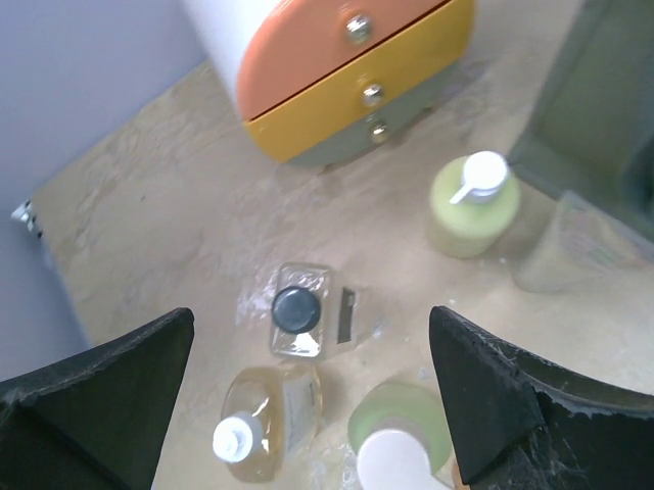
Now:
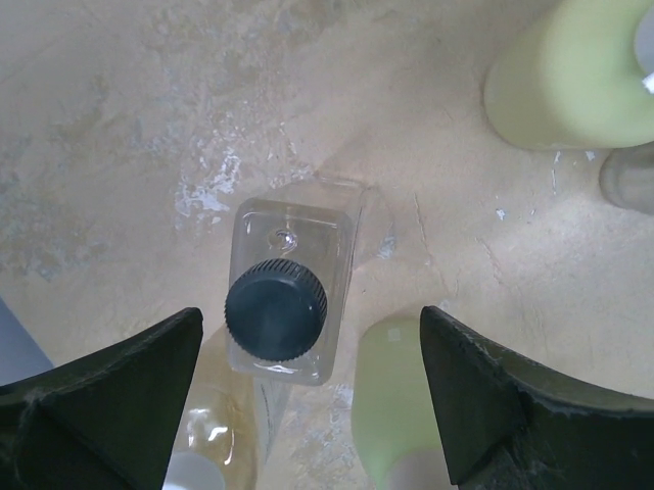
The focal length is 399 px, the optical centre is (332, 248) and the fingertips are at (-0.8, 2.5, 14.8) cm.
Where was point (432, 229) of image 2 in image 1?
[408, 314]
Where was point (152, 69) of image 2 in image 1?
[232, 226]
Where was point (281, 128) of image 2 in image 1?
[307, 255]
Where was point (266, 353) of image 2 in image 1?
[292, 326]
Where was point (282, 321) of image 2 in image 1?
[299, 309]
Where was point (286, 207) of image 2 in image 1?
[303, 264]
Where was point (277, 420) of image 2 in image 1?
[299, 425]
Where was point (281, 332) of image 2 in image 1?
[299, 314]
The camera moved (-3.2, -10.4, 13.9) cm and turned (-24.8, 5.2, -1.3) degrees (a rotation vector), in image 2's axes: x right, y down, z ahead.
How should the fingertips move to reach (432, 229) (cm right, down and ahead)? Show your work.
In image 1: (408, 314)
Lens distortion: small
Without the rotation = (408, 314) rotated by (24.8, -5.2, 1.3) degrees = (372, 140)
Disparity in y = 140 - 229 = -89 px
Pixels from centre = 140 - 248 = -108 px
Depth = (focal length × move down - pixels from centre × move ahead) / disparity = (399 × (-10.4) - (-108) × 13.9) / (-89) = (-4149.6 - (-1501.2)) / (-89) = -2648.4 / (-89) = 29.8 cm
Right of the camera = (x - centre x) × depth / focal length = (432 - 332) × 29.8 / 399 = 7.5 cm
Down from the camera = (y - centre y) × depth / focal length = (229 - 248) × 29.8 / 399 = -1.4 cm
Offset = (right, down, depth) - fingertips = (7.5, -1.4, 29.8) - (-0.8, 2.5, 14.8) = (8.3, -3.9, 15.0) cm
Would closing now pinch that exact spot? no
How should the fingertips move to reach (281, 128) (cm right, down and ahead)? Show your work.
In image 1: (307, 255)
Lens distortion: small
Without the rotation = (307, 255) rotated by (24.8, -5.2, 1.3) degrees = (268, 70)
Disparity in y = 70 - 128 = -58 px
Pixels from centre = 70 - 248 = -178 px
Depth = (focal length × move down - pixels from centre × move ahead) / disparity = (399 × (-10.4) - (-178) × 13.9) / (-58) = (-4149.6 - (-2474.2)) / (-58) = -1675.4 / (-58) = 28.9 cm
Right of the camera = (x - centre x) × depth / focal length = (281 - 332) × 28.9 / 399 = -3.7 cm
Down from the camera = (y - centre y) × depth / focal length = (128 - 248) × 28.9 / 399 = -8.7 cm
Offset = (right, down, depth) - fingertips = (-3.7, -8.7, 28.9) - (-0.8, 2.5, 14.8) = (-2.9, -11.2, 14.1) cm
Would closing now pinch that exact spot? no
